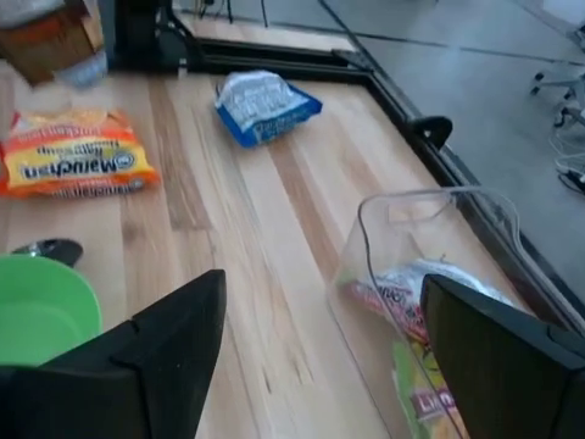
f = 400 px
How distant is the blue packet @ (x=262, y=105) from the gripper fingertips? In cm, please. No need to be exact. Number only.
40
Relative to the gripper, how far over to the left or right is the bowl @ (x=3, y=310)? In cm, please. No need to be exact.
22 left
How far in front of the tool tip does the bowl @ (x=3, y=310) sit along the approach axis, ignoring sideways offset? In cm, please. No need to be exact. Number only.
15
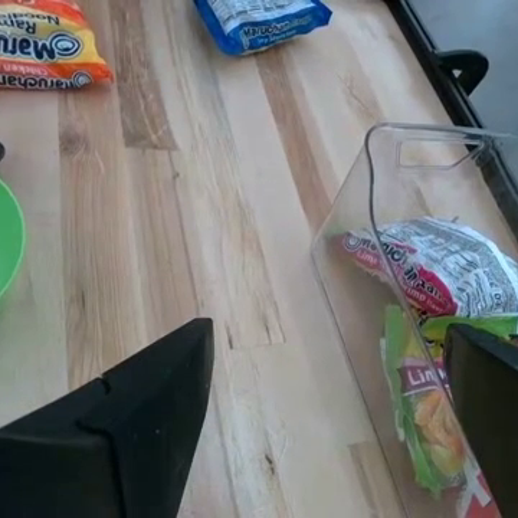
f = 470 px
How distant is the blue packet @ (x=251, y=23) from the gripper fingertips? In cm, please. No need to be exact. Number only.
40
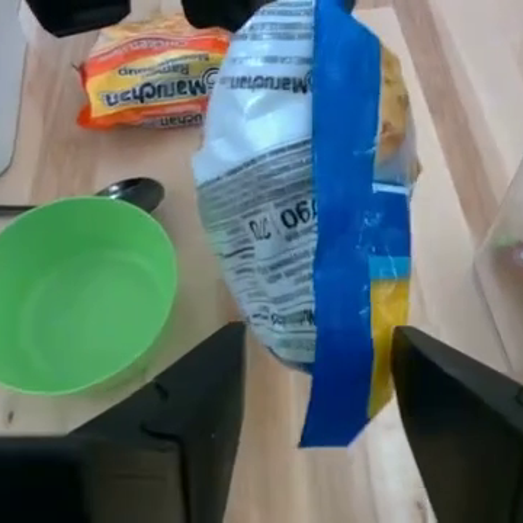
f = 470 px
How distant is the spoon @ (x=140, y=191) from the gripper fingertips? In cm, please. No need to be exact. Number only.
23
